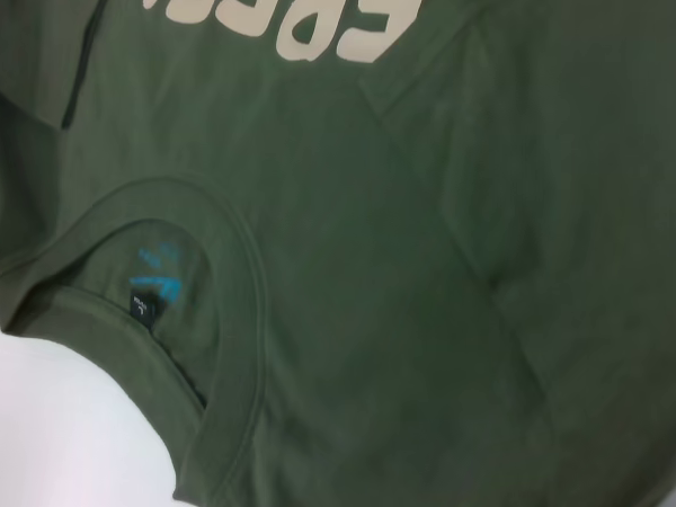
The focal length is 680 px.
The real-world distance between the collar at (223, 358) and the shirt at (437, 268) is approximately 104 millimetres.
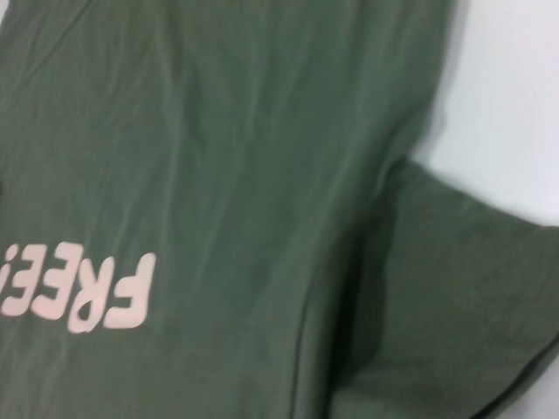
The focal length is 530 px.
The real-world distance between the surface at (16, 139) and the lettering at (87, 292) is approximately 203 millimetres.
